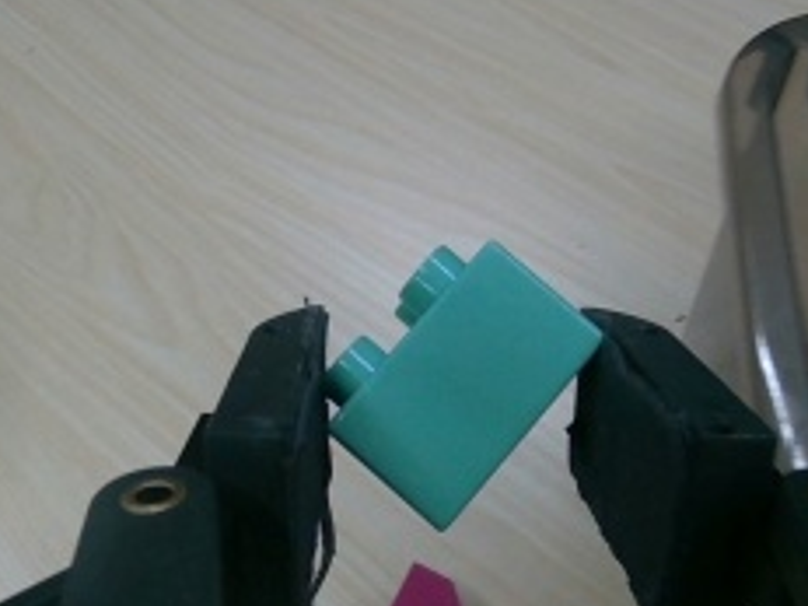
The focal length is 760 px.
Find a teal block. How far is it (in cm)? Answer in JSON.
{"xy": [442, 401], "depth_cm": 8.5}
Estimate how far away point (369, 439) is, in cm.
8.6
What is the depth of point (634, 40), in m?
0.386
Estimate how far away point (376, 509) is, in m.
0.266
